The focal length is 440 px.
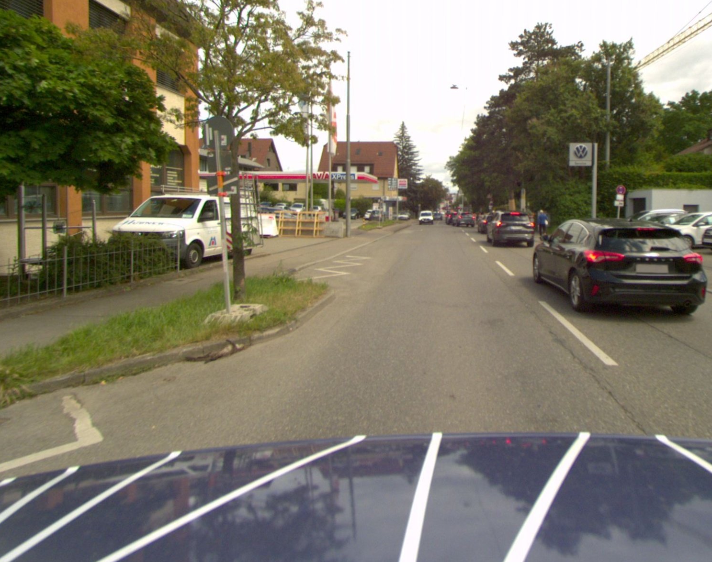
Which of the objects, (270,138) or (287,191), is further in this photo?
(287,191)

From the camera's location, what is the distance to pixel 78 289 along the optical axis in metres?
8.52

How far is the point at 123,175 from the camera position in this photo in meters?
7.91

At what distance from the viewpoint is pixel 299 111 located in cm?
717

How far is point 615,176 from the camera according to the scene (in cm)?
2529

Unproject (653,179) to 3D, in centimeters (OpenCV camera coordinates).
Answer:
(1941, -644, 2468)

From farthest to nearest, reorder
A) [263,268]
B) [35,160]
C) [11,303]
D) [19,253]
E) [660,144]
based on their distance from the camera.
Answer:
[660,144] → [263,268] → [19,253] → [11,303] → [35,160]

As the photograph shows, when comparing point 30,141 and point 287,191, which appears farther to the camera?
point 287,191

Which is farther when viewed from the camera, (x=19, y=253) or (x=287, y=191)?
(x=287, y=191)

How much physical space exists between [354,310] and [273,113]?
3485 millimetres

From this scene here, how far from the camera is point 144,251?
32.5 feet

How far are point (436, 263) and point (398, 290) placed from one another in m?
4.79

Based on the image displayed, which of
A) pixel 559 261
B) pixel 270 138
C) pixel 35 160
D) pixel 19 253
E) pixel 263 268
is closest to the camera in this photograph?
pixel 35 160

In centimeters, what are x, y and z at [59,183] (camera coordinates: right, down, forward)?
(-405, -143, 692)

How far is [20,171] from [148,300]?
10.1ft

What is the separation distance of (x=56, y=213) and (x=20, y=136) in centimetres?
480

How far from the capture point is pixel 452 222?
51.0 meters

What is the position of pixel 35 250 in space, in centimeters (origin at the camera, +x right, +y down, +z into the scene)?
(-662, -77, 1082)

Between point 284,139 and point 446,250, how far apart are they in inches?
470

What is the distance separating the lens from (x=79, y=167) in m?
6.76

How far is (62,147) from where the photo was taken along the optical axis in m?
6.80

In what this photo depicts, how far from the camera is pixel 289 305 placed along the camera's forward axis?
7523 millimetres

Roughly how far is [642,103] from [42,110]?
97.3ft
